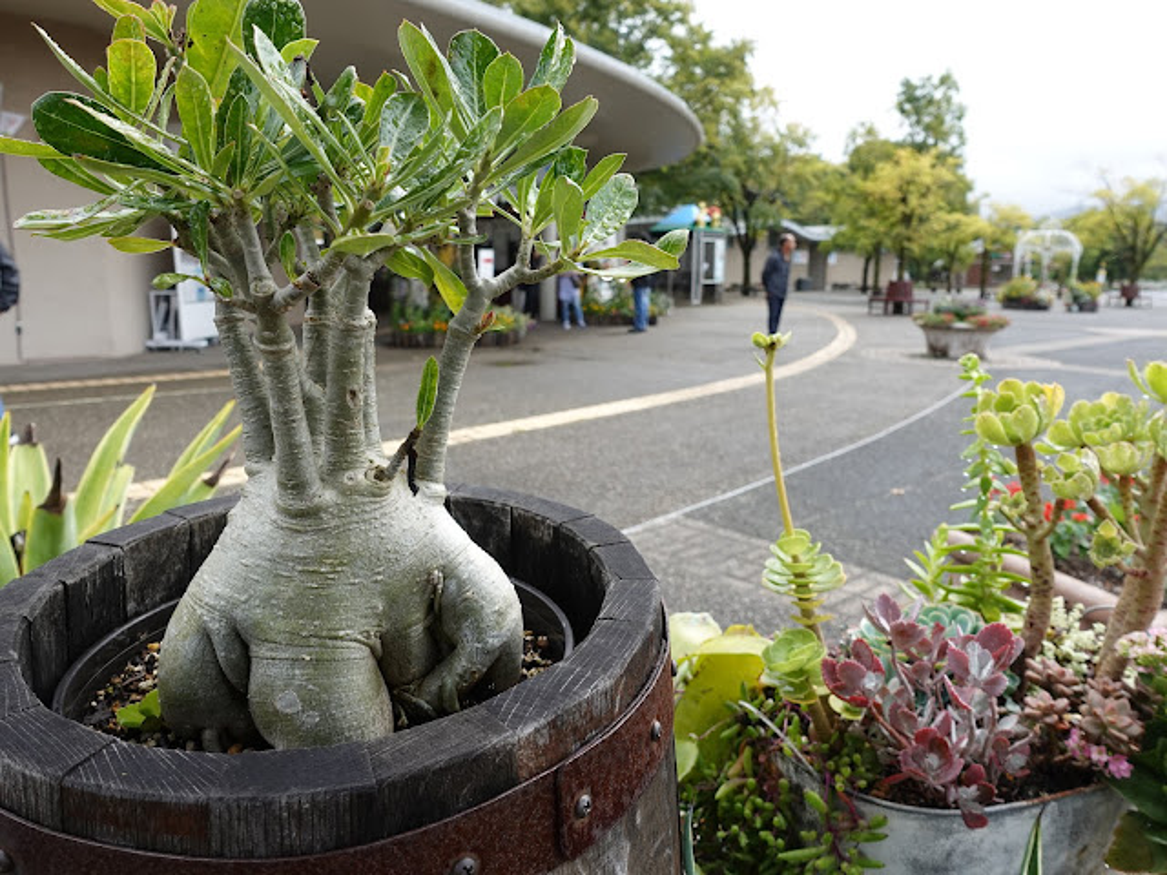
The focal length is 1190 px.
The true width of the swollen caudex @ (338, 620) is 258 millimeters.
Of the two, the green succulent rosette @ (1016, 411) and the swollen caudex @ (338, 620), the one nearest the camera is the swollen caudex.
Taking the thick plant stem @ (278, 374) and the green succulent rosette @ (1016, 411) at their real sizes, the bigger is the thick plant stem.
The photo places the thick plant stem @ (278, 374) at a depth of 789 millimeters.
